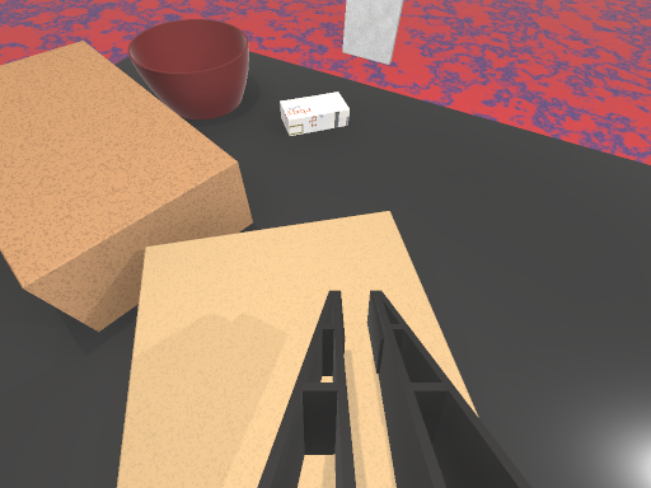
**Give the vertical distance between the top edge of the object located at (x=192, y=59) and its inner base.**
0.051 m

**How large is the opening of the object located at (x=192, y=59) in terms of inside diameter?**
0.104 m

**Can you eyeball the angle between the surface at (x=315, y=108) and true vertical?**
89 degrees

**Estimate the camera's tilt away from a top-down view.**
34 degrees

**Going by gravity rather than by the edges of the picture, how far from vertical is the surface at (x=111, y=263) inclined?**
0 degrees

